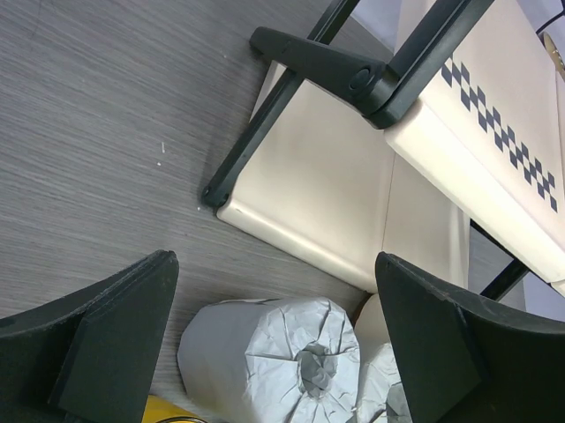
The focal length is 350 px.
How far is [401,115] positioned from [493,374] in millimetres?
132

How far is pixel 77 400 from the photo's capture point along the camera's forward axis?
0.251ft

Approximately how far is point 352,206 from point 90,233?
0.29 m

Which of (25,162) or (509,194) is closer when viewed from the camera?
(509,194)

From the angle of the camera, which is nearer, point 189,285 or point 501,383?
point 501,383

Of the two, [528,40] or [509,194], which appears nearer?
[509,194]

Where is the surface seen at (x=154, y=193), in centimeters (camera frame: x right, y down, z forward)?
(-11.7, -1.8, 31.2)

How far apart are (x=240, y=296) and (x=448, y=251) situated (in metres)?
0.38

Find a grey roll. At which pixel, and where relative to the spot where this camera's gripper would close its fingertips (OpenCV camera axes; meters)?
(274, 361), offset (-0.003, 0.077, 0.072)

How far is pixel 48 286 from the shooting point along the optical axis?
0.25m

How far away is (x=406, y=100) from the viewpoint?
168 millimetres

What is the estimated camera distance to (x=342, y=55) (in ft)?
0.63

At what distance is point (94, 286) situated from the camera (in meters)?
0.10

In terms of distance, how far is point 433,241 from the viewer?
1.777ft

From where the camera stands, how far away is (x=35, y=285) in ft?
0.81

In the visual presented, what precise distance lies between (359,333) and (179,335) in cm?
22.2

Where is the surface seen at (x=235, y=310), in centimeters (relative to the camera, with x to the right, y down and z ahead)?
(-3.6, 7.3, 26.1)

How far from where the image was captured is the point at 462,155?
191 mm
